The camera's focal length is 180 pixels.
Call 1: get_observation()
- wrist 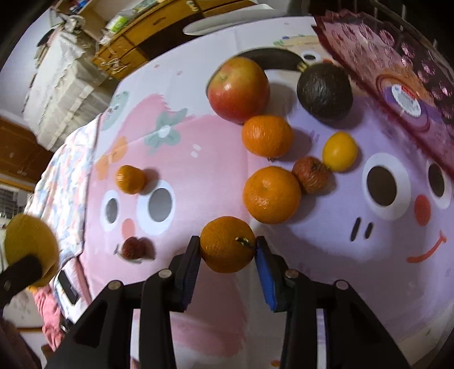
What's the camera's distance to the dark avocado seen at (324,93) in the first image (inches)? 4.3
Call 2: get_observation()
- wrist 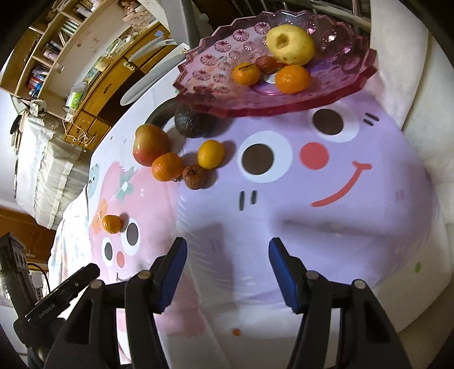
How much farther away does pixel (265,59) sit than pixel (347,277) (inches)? 2.4
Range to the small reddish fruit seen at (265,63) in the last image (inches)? 7.6
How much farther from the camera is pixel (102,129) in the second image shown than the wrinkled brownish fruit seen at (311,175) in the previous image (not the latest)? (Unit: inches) 36.3
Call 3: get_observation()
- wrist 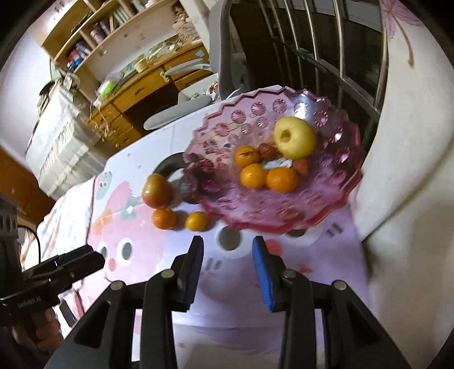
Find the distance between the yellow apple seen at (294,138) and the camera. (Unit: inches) 8.9
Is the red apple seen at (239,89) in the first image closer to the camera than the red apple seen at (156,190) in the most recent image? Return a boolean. True
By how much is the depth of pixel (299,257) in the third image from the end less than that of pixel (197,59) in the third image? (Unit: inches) 23.4
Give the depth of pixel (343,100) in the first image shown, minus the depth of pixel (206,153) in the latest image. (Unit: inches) -7.3
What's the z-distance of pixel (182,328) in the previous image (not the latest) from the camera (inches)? 7.6
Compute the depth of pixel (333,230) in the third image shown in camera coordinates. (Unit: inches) 8.2
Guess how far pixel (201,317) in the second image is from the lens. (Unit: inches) 7.3
